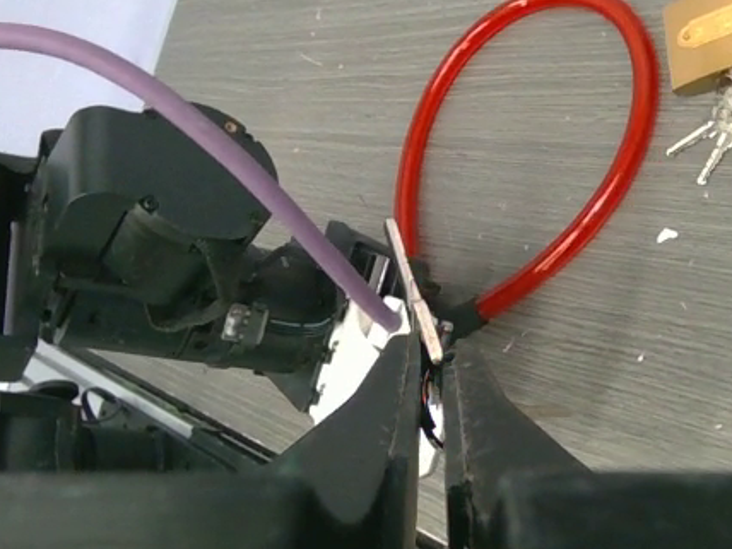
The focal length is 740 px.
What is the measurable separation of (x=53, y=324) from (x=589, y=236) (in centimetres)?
25.5

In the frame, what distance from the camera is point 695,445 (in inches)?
12.83

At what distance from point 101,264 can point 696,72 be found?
0.28 m

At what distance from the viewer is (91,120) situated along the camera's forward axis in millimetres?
248

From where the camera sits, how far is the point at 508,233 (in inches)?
16.78

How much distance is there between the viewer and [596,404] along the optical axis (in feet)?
1.20

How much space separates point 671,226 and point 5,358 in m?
0.30

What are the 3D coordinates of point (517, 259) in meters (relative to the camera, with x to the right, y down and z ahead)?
(0.088, -0.009, 0.418)

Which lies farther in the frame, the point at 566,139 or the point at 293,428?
the point at 293,428

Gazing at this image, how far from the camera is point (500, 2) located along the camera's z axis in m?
0.47

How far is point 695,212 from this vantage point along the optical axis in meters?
0.35

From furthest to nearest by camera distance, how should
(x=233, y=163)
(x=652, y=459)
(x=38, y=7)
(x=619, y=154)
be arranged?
(x=38, y=7) → (x=619, y=154) → (x=652, y=459) → (x=233, y=163)

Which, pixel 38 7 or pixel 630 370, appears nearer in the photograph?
pixel 630 370

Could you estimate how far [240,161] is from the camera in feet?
0.80

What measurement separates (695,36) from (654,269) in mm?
119

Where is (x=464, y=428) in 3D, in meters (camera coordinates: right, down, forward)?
(0.013, 0.020, 0.094)

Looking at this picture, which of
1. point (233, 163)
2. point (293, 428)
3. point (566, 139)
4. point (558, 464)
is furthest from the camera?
point (293, 428)

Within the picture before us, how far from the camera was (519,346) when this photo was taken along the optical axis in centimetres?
40.4

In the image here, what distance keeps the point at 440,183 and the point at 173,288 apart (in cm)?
23.5

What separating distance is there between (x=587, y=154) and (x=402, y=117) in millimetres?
153

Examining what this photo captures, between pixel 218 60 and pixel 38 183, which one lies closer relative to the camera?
pixel 38 183

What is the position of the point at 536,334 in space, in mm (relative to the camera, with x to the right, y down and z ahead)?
(94, 33, 399)

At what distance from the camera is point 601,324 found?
0.37m
